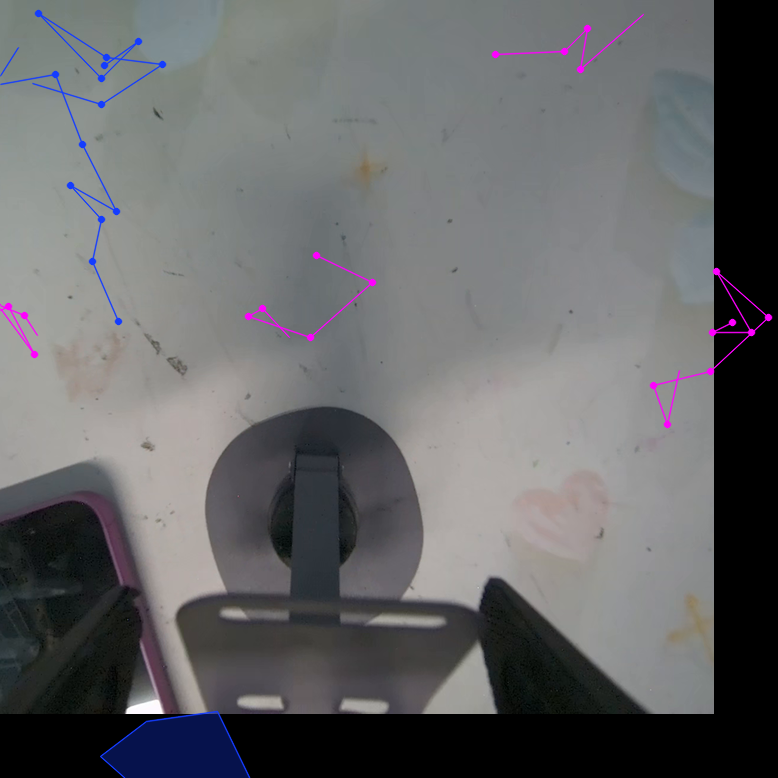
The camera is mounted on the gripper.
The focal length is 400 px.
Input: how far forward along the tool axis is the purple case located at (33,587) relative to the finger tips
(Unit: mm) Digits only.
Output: 41
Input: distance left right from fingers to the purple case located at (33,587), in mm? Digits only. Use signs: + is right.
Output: -101
